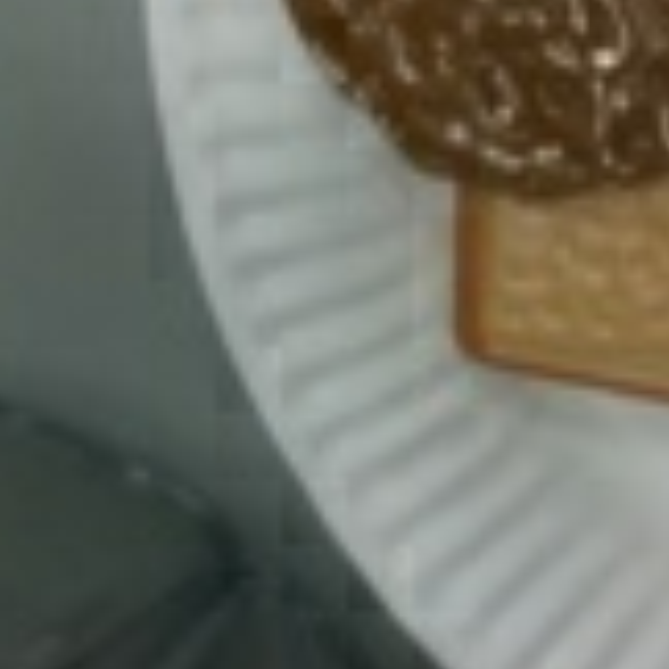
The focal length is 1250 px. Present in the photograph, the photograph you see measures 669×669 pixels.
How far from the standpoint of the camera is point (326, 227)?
0.179 m

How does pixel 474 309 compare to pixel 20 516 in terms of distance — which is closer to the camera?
pixel 474 309

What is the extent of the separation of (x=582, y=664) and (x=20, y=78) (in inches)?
5.22

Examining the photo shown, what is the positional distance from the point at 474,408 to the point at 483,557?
2.2 cm

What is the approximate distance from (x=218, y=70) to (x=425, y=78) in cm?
3.2

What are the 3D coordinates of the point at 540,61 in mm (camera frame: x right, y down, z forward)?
(24, -32, 149)

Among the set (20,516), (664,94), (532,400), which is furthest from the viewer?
(20,516)

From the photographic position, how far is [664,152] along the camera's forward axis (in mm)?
144

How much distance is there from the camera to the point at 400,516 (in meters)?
0.184

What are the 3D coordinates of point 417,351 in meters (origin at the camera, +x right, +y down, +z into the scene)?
(0.012, 0.002, 0.181)

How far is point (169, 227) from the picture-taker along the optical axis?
21.4 centimetres

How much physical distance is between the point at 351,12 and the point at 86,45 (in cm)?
6.5

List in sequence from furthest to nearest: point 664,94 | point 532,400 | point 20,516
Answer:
1. point 20,516
2. point 532,400
3. point 664,94

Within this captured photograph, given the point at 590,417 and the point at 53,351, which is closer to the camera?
the point at 590,417

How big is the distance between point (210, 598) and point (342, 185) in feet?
0.266

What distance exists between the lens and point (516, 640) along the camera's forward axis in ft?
0.587

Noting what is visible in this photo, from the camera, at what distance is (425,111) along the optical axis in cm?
15.8

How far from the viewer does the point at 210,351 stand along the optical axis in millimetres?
218

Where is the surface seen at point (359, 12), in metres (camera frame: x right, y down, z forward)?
(0.003, -0.040, 0.160)

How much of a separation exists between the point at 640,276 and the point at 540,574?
0.163 ft

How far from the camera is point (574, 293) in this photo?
159 millimetres

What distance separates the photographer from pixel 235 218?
18.1cm
